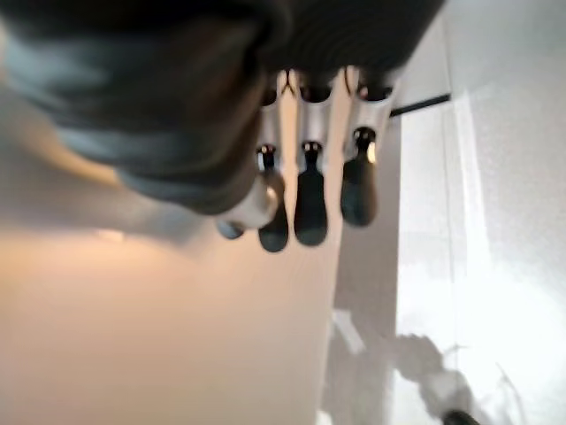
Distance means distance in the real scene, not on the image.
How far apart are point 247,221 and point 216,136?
53mm

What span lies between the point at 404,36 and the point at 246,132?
0.045 meters

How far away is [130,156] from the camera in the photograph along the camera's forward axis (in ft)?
0.211

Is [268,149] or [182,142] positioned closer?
[182,142]

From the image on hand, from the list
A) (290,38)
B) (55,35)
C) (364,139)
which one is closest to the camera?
(55,35)

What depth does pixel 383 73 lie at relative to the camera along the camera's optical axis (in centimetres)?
8.0

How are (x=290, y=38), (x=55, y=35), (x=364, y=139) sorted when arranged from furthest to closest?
(x=364, y=139) > (x=290, y=38) > (x=55, y=35)

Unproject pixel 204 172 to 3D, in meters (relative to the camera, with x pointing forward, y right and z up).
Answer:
(0.074, -0.017, 0.014)

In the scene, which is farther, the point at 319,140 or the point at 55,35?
the point at 319,140

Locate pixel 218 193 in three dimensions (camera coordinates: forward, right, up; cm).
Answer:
(8.3, -1.5, 1.0)

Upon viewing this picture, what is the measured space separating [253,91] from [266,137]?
5.5 cm

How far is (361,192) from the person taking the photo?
0.413 feet

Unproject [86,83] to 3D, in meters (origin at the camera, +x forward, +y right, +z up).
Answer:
(0.050, -0.033, 0.025)

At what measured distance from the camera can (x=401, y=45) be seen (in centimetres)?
7.1

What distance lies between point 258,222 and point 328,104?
0.061 meters

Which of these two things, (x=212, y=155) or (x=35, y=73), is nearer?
(x=35, y=73)

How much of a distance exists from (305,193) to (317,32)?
83 mm

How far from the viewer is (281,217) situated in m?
0.143

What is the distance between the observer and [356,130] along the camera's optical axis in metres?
0.123

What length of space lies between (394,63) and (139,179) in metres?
0.075

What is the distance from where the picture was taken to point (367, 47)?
0.070 meters

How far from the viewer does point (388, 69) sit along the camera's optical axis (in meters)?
0.079

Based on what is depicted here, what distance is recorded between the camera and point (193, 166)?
0.071 meters
